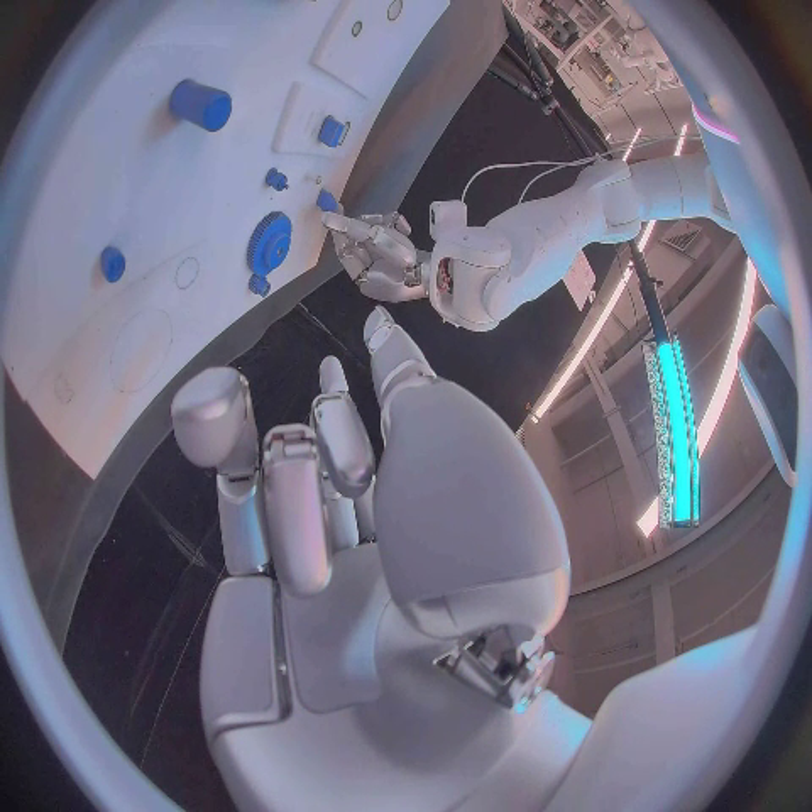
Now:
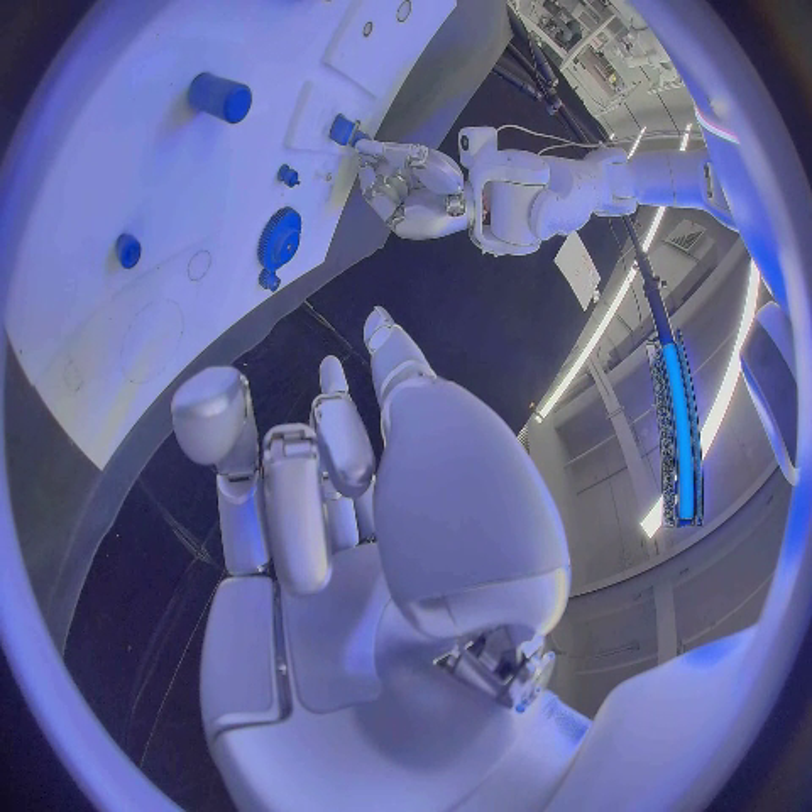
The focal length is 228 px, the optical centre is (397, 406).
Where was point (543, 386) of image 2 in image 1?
[539, 387]
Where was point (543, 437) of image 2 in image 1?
[540, 437]
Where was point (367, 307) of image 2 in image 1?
[365, 307]
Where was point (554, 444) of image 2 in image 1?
[550, 444]
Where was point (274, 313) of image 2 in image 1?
[268, 316]
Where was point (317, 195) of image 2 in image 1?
[307, 198]
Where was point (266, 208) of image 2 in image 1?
[254, 213]
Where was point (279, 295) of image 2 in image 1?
[271, 299]
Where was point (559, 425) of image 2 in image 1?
[555, 425]
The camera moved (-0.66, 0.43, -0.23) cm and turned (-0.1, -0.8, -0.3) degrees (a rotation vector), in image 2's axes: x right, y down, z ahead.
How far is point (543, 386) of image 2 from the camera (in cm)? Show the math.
Same point in image 1: (539, 387)
Lens distortion: too large to triangulate
Depth by eye: about 107.3 cm
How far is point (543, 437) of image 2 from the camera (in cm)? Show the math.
Same point in image 1: (540, 437)
Lens distortion: too large to triangulate
Depth by eye: about 242.9 cm
